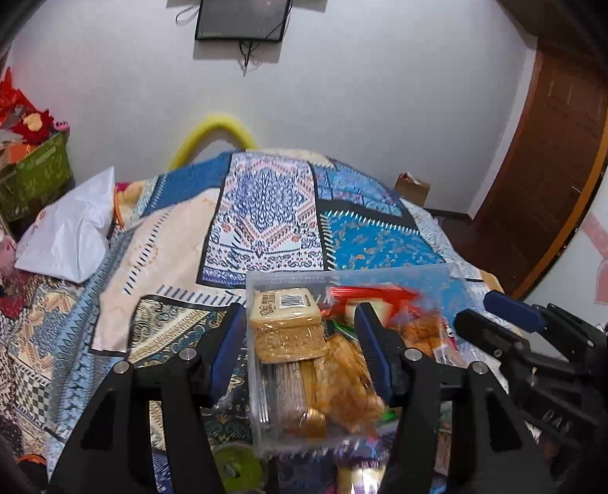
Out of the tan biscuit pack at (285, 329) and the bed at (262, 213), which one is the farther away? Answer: bed
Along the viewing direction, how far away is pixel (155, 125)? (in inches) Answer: 37
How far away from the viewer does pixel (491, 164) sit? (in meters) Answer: 1.50
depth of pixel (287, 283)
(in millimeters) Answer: 223
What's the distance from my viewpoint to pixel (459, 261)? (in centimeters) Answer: 40
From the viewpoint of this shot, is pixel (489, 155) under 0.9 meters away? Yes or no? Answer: No.
